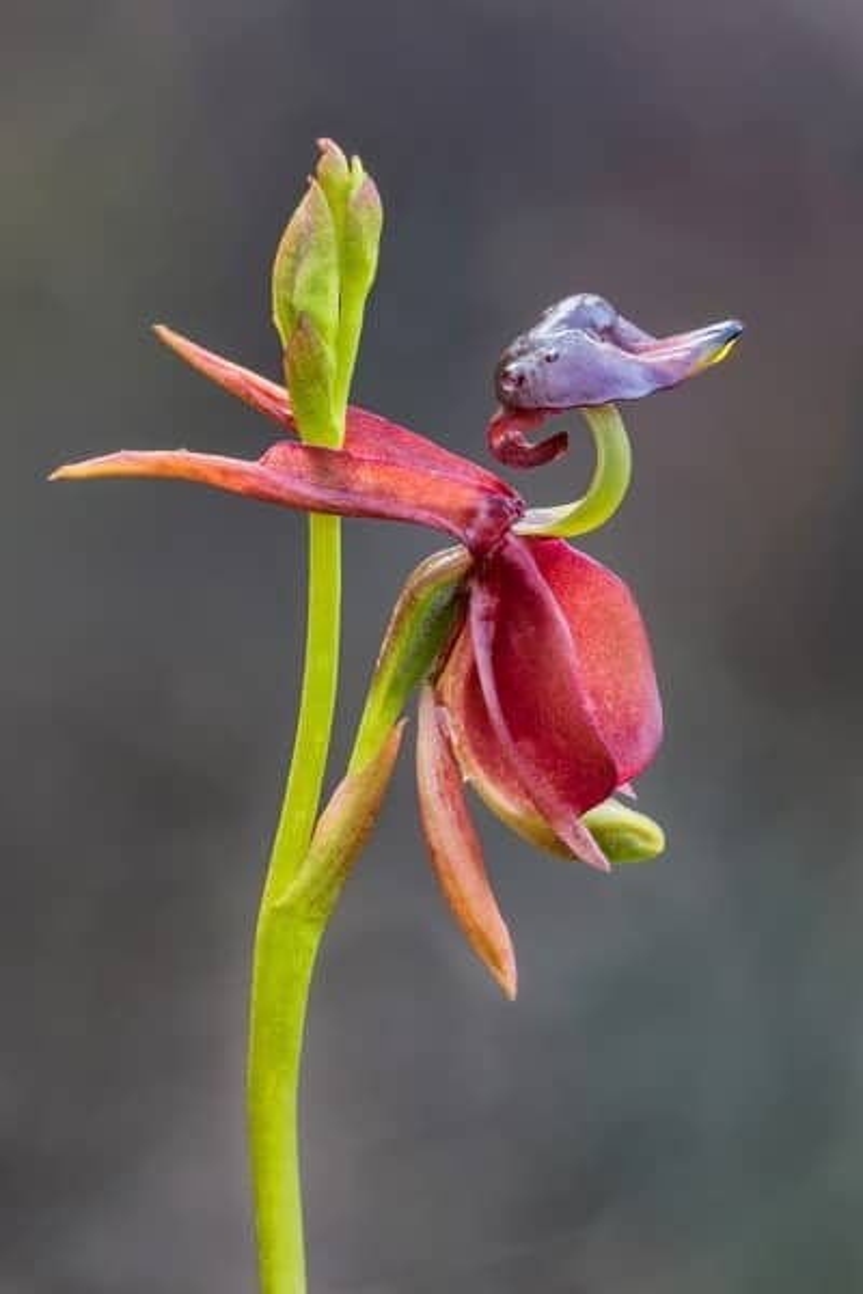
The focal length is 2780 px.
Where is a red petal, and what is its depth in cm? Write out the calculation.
Position in the image: (326, 488)
Opposite edges: (59, 471), (516, 514)
Apparent span = √((516 - 59)² + (514 - 471)²) = 459 px
Physical span ≈ 1.4 cm
Distance = focal length · physical span / apparent span = 2780 · 1.4 / 459 = 8.5 cm
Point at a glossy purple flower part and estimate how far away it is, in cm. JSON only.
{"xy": [590, 369], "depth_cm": 8.5}
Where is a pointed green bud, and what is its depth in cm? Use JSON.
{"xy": [307, 270], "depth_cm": 8.5}
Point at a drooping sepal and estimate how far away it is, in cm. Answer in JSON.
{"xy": [458, 846], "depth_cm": 8.6}
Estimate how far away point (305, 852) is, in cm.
8.8
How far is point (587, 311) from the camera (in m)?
0.09
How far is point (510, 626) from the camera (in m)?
0.09
